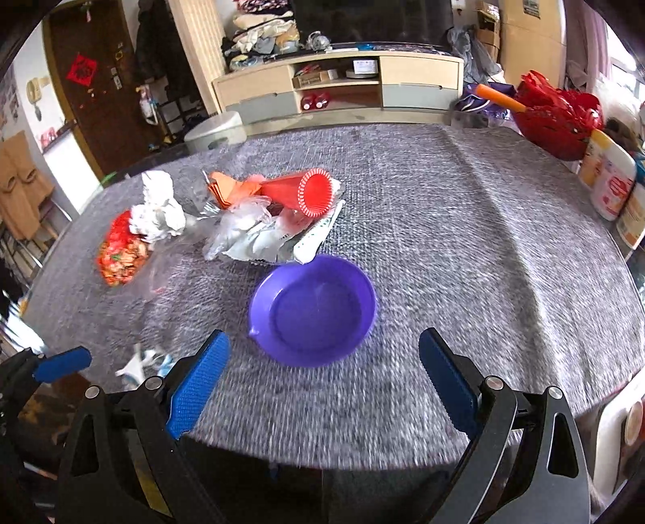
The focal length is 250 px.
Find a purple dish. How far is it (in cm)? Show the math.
Pixel: (312, 308)
Edge pixels: (249, 329), (376, 296)
Size in pixels = sqrt((376 - 249)^2 + (329 - 296)^2) = 131 px
Real size ≈ 7.9 cm
Depth = focal length * real size / size in pixels = 250 * 7.9 / 131 = 15.1 cm
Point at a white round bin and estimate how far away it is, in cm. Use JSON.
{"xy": [213, 125], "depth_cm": 107.4}
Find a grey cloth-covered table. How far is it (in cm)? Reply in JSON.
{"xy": [483, 250], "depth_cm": 16.6}
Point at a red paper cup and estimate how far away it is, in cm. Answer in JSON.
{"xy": [310, 194], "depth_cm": 18.2}
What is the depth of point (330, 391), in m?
0.12
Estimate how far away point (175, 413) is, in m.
0.06
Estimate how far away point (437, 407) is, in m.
0.11
